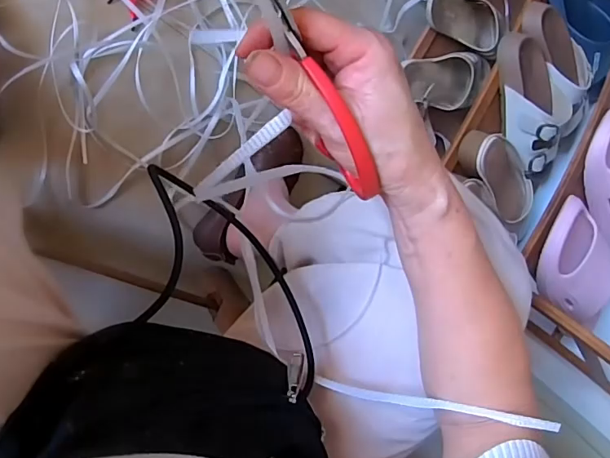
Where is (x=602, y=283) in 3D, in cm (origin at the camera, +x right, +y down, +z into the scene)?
(36.4, 5.8, 52.4)

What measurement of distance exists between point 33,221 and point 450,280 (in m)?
0.569

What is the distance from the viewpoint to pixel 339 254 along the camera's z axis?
474 millimetres

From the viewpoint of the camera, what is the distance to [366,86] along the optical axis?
0.242 m

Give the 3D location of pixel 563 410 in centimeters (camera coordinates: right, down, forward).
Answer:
(35.8, 22.4, 57.3)

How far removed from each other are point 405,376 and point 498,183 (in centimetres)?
38.1

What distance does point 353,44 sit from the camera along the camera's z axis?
23.9cm

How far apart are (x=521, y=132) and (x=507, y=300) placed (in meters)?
0.430

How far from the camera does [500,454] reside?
0.916 ft

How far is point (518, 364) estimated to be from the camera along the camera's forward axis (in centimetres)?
31.6

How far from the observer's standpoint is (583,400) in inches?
22.28

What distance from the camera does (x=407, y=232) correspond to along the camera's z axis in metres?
0.288

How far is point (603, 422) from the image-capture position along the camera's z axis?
54.1cm

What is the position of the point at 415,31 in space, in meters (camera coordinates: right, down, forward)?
(0.207, -0.333, 0.811)

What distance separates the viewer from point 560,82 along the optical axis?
63.1 centimetres
